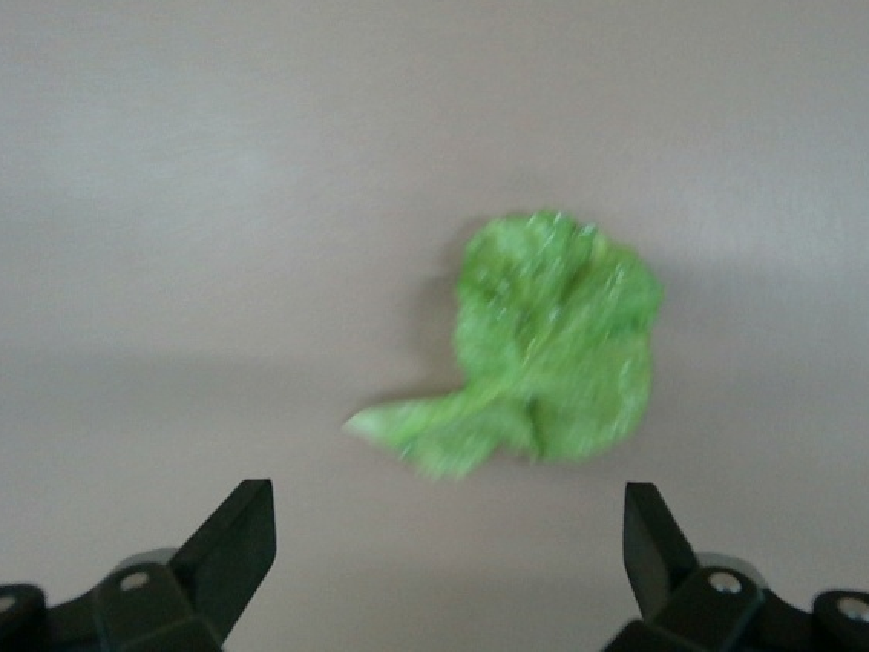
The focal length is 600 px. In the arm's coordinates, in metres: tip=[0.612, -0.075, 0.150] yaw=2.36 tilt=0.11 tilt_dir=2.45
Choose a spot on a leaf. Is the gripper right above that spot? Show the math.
Leaf: at (558, 345)
Where the gripper would land: (436, 388)
Offset right in the picture ≈ 0.062 m
Offset up in the picture ≈ 0.022 m
Picture right, in the arm's axes = (cos(yaw), sin(yaw)) = (cos(2.36), sin(2.36)) = (-0.710, 0.704)
Picture up, in the arm's axes = (-sin(yaw), cos(yaw)) = (-0.704, -0.710)
Move = offset right × picture right + offset up × picture up = 0.062 × (-0.710, 0.704) + 0.022 × (-0.704, -0.710) = (-0.060, 0.028) m
New position = tip + move = (0.612, -0.075) + (-0.060, 0.028) = (0.552, -0.047) m
Distance to move = √((-0.060)² + 0.028²) = 0.066 m
Lined up (within 0.02 m)? 0.066 ≥ 0.02, so no
